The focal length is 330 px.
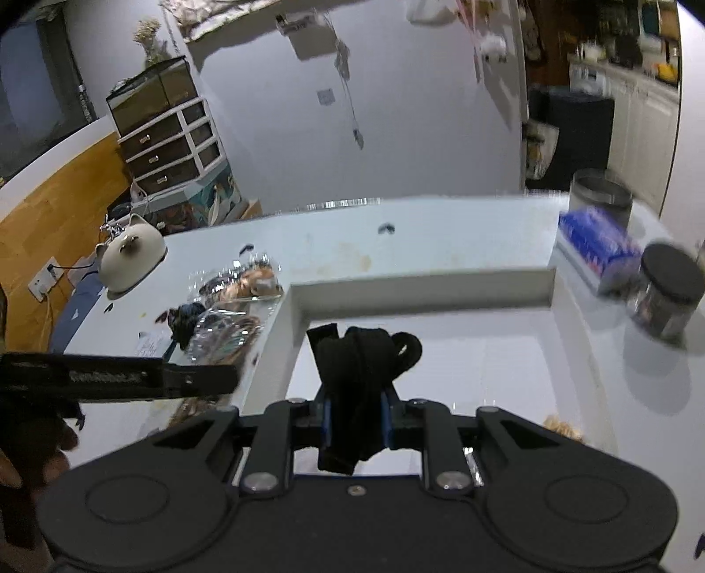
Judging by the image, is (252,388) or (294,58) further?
(294,58)

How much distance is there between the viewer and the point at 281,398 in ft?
1.106

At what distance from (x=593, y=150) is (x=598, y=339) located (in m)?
1.137

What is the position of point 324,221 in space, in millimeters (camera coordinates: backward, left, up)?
(-590, 65, 156)

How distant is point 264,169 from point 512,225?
1.081 metres

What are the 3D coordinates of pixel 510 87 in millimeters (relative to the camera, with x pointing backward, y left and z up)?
(-836, -506, 735)

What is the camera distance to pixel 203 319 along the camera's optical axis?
1.261 feet

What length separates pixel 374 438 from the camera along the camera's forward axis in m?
0.120

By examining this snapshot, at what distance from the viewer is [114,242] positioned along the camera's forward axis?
55.6 centimetres

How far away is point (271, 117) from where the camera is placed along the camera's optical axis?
1060 mm

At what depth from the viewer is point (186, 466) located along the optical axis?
0.055m

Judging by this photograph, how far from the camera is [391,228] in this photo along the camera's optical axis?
0.526 meters

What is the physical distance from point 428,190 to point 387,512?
1.261m

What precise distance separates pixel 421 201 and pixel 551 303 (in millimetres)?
315

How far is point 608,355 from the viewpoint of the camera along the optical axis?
11.17 inches

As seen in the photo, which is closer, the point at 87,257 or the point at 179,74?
the point at 179,74

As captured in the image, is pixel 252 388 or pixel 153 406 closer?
pixel 252 388
